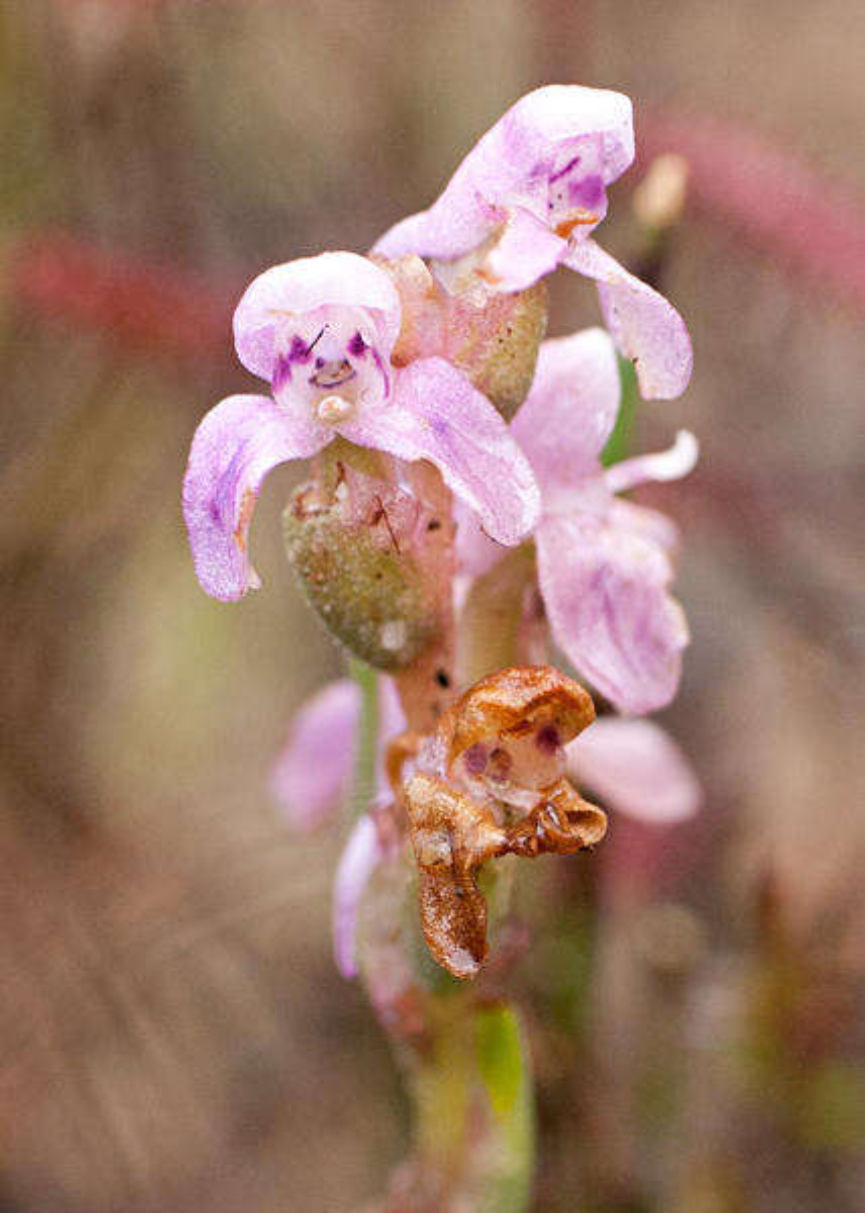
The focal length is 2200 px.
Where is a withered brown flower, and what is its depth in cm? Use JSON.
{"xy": [490, 795], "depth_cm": 8.1}
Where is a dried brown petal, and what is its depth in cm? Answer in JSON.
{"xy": [451, 870], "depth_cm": 7.9}
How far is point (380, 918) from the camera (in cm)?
9.1
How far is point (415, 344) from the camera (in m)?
0.082
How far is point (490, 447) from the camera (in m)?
0.078
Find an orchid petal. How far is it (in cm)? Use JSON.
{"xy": [522, 168], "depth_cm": 8.1}
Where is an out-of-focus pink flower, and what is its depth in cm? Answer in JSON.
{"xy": [597, 528], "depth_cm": 8.9}
